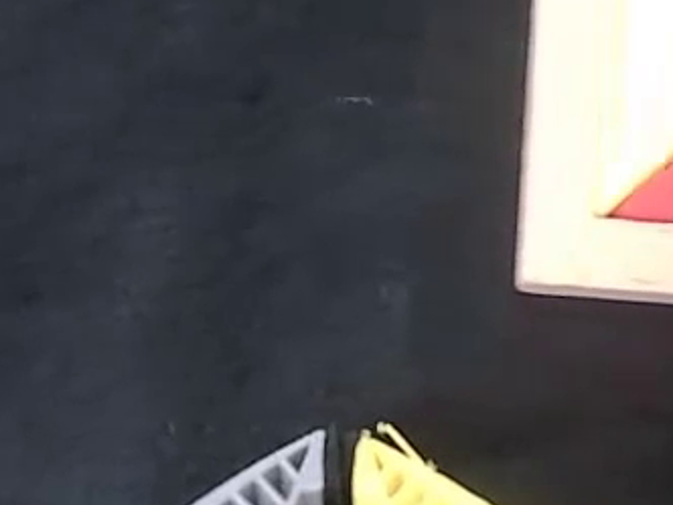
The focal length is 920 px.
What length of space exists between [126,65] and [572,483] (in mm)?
91

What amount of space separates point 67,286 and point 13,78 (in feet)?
0.110

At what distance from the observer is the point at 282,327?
137mm

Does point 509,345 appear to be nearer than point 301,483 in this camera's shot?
No

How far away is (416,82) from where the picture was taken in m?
0.142

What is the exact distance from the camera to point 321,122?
14.1 centimetres

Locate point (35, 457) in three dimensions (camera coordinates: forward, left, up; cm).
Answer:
(13.6, 4.4, -3.0)

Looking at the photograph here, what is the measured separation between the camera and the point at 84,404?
0.137 metres

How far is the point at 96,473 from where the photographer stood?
13.5 cm

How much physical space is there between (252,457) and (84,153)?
0.172ft

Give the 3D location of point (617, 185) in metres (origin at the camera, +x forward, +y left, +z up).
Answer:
(0.134, -0.041, 0.010)

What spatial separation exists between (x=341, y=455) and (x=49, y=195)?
5.9cm

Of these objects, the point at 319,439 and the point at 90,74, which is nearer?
the point at 319,439

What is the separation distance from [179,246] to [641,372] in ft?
0.232

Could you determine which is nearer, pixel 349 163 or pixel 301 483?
pixel 301 483

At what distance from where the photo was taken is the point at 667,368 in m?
0.131

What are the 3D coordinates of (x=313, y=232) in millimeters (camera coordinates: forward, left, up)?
(138, 3, 3)

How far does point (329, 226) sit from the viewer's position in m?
0.138

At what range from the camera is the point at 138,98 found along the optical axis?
0.144 m

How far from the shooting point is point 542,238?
134 millimetres

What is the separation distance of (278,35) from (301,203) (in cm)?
2.6
